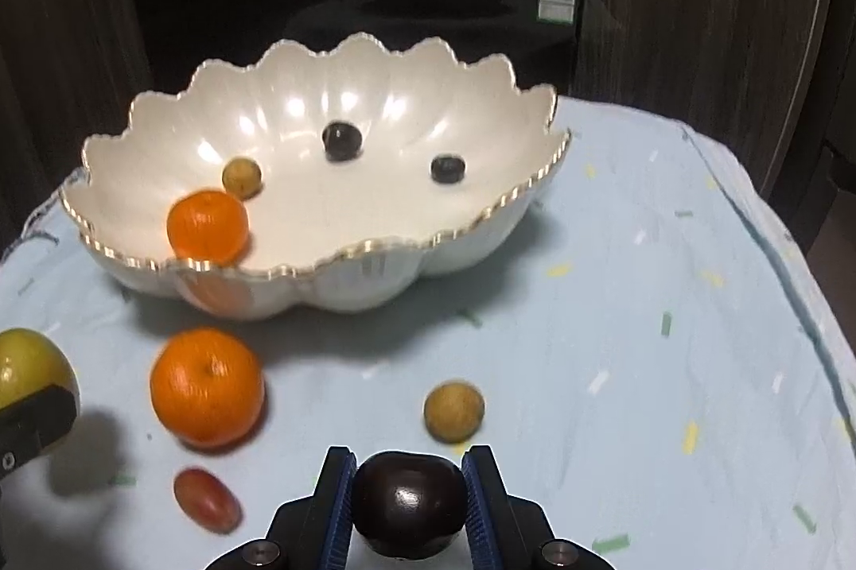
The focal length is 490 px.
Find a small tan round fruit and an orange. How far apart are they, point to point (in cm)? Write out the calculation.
Small tan round fruit: at (456, 406), depth: about 17.4 cm
Orange: at (204, 381), depth: about 16.5 cm
Difference across the image: about 9.2 cm
Depth difference = 17.4 - 16.5 = 0.9 cm
Total distance = sqrt(difference across the image^2 + depth difference^2) = sqrt(9.2^2 + 0.9^2) = 9.2 cm
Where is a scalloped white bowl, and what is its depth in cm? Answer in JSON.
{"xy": [305, 230], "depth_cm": 26.6}
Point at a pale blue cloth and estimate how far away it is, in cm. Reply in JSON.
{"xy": [668, 374], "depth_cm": 19.4}
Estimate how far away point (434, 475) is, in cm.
10.5
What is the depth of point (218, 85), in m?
0.315
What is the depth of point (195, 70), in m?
0.569
